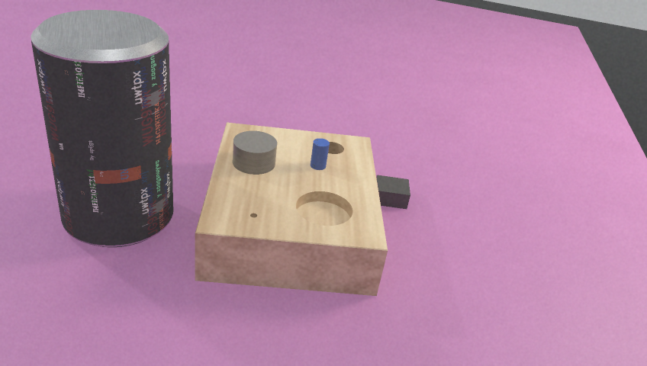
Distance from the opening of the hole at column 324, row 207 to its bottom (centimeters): 0.8
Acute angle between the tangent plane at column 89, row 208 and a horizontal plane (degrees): 90
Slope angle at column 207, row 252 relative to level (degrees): 90
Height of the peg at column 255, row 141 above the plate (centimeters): 1.6
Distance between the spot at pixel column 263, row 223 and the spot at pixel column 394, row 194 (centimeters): 11.9
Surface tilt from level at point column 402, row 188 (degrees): 0
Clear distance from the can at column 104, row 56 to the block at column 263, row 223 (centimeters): 2.3
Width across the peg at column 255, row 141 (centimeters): 2.7
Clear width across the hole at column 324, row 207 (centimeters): 3.4
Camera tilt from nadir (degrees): 56
